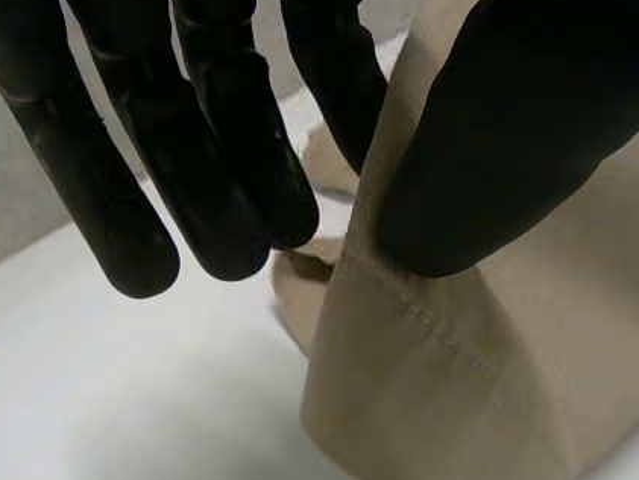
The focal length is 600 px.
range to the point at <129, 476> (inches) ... 12.2
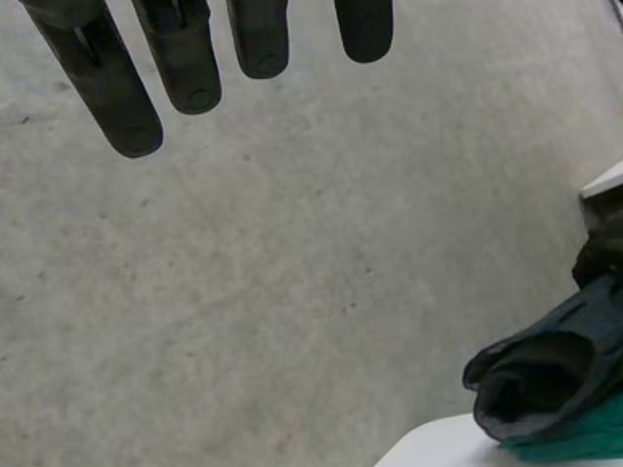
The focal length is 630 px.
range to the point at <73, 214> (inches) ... 28.1
